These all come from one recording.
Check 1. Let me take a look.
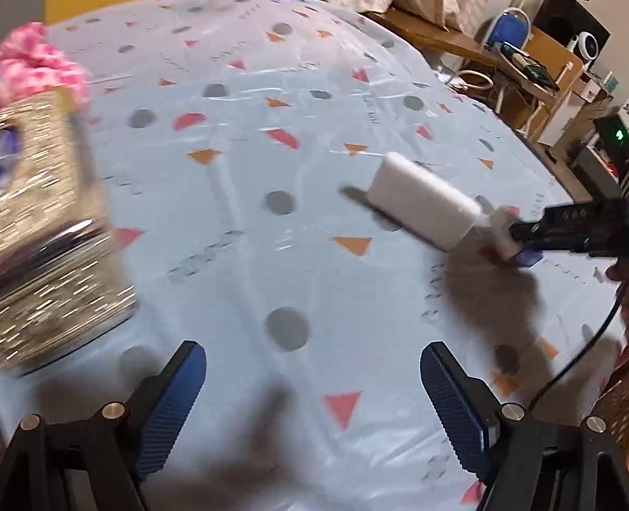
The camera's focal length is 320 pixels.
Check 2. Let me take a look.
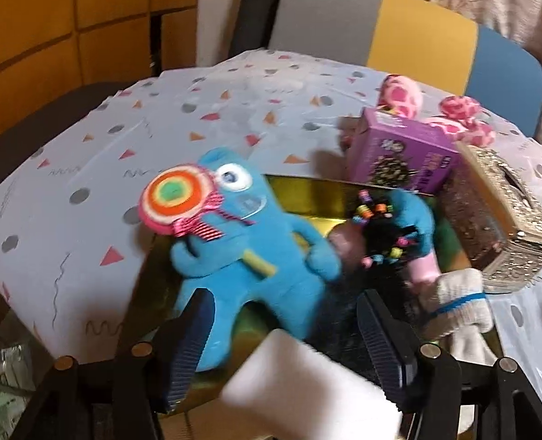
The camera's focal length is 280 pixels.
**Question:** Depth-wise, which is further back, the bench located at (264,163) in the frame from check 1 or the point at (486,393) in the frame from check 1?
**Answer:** bench located at (264,163) in the frame from check 1

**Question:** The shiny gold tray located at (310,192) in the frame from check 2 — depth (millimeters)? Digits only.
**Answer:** 292

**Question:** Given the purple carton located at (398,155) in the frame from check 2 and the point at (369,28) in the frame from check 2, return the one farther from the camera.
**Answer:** point at (369,28) in the frame from check 2

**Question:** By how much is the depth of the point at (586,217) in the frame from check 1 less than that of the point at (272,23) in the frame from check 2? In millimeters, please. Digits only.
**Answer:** 785

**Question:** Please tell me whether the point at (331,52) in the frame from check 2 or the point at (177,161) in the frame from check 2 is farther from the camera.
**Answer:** point at (331,52) in the frame from check 2

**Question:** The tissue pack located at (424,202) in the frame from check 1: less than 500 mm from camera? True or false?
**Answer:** True.

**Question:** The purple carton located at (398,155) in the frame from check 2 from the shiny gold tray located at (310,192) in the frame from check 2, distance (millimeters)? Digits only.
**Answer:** 110

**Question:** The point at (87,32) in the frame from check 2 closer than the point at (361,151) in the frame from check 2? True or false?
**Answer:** False.

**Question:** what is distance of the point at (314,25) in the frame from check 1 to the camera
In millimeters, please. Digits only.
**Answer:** 456

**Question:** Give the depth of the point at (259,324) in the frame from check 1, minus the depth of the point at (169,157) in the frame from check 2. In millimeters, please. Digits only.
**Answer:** -174

